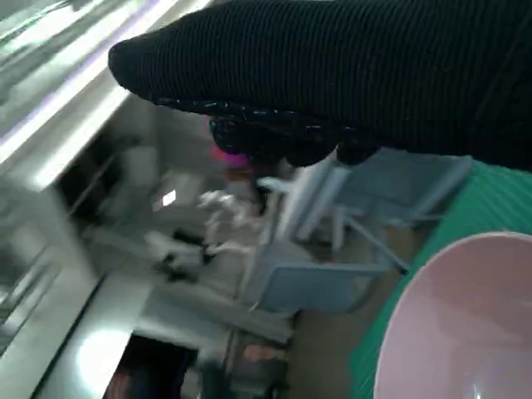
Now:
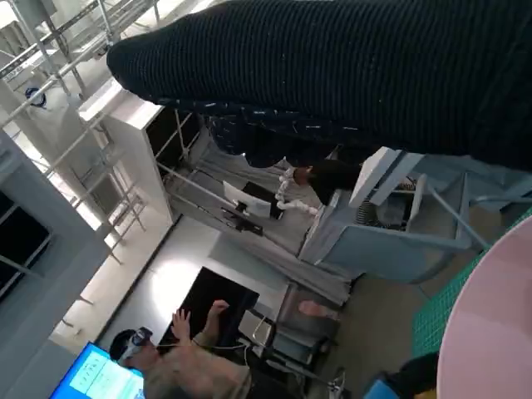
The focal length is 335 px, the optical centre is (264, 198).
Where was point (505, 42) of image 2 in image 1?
on the gripper
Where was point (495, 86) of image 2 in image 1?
on the gripper
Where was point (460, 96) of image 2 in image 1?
on the gripper
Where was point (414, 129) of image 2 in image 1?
on the gripper
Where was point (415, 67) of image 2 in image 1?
on the gripper
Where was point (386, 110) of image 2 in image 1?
on the gripper
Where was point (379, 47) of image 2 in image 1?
on the gripper
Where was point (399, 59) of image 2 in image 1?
on the gripper
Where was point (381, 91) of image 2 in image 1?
on the gripper
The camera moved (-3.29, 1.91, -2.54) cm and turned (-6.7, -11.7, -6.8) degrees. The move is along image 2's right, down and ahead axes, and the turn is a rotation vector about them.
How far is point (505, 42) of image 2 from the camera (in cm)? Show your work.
Match in image 1: it moves with the camera, so can't triangulate
Depth by eye ~ 5.4 cm
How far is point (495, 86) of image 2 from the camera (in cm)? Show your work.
Match in image 1: it moves with the camera, so can't triangulate
Depth by eye ~ 5.6 cm
